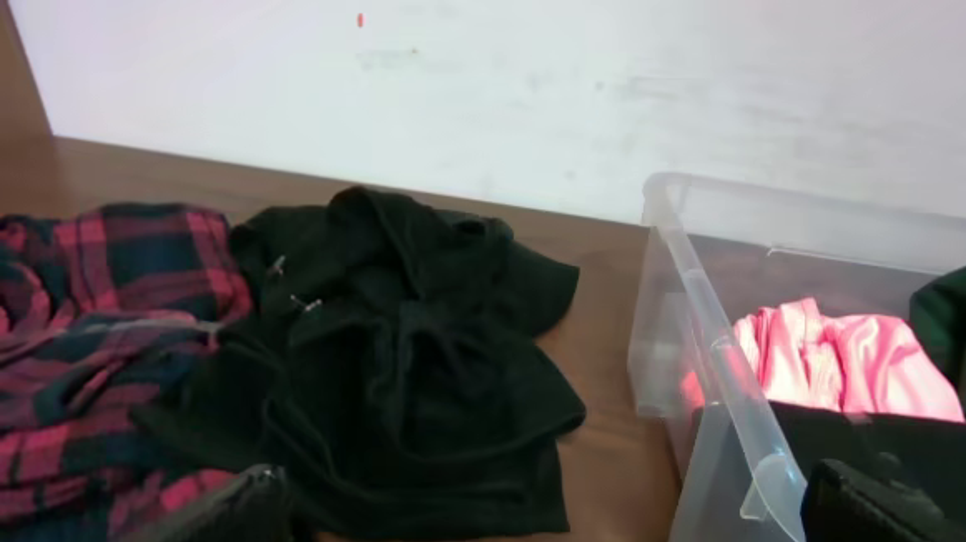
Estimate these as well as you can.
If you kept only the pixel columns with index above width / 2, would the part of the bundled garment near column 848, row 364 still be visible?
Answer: yes
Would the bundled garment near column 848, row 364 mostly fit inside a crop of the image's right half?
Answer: yes
